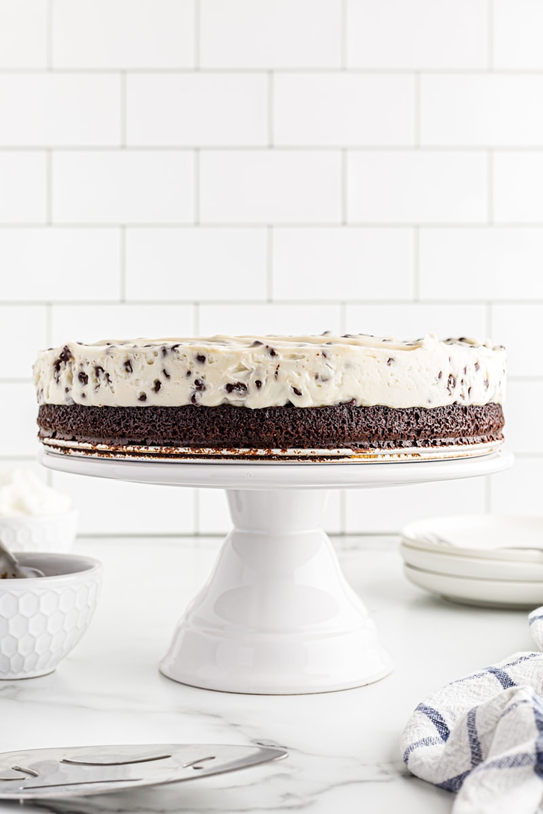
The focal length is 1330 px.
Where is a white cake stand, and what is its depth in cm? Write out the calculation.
Pixel: (276, 573)
Edge pixels: (162, 661), (510, 462)
Size in the image = sqrt((510 - 162)**2 + (661 - 462)**2) = 401 px
Real size ~ 22.0 cm
Depth = focal length * real size / size in the image = 1330 * 22.0 / 401 = 73.0 cm
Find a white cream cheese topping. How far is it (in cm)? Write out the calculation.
Pixel: (271, 371)
Edge pixels: (36, 374), (502, 371)
Size in the image = sqrt((502 - 36)**2 + (374 - 371)**2) = 466 px
Real size ~ 23.4 cm
Depth = focal length * real size / size in the image = 1330 * 23.4 / 466 = 66.8 cm
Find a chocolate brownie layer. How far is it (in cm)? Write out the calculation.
Pixel: (275, 427)
Edge pixels: (37, 420), (500, 427)
Size in the image = sqrt((500 - 37)**2 + (427 - 420)**2) = 463 px
Real size ~ 23.2 cm
Depth = focal length * real size / size in the image = 1330 * 23.2 / 463 = 66.6 cm
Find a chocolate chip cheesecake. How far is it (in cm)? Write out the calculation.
Pixel: (271, 395)
Edge pixels: (40, 395), (502, 391)
Size in the image = sqrt((502 - 40)**2 + (395 - 391)**2) = 462 px
Real size ~ 23.2 cm
Depth = focal length * real size / size in the image = 1330 * 23.2 / 462 = 66.8 cm
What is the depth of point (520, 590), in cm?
83.9
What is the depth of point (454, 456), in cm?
69.0
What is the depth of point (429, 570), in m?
0.870
